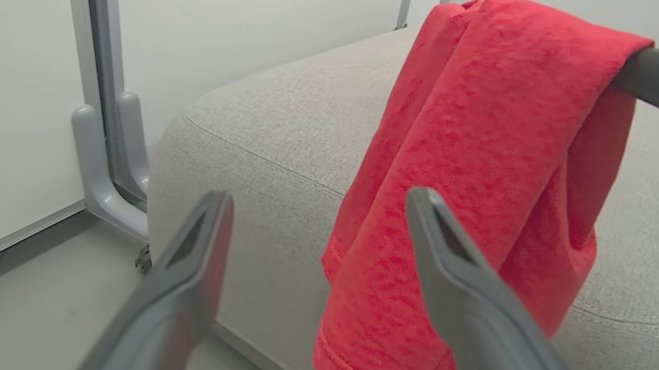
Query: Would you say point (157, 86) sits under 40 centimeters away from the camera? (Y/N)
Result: N
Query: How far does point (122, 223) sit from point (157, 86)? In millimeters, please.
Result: The distance of point (157, 86) from point (122, 223) is about 244 millimeters.
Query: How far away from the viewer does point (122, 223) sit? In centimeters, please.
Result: In this image, the depth of point (122, 223) is roughly 75.9 centimeters.
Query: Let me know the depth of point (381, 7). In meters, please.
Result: The range from the camera to point (381, 7) is 1.383 meters.
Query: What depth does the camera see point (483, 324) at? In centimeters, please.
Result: In camera coordinates, point (483, 324) has a depth of 6.7 centimeters.
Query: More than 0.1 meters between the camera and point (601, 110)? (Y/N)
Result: Y
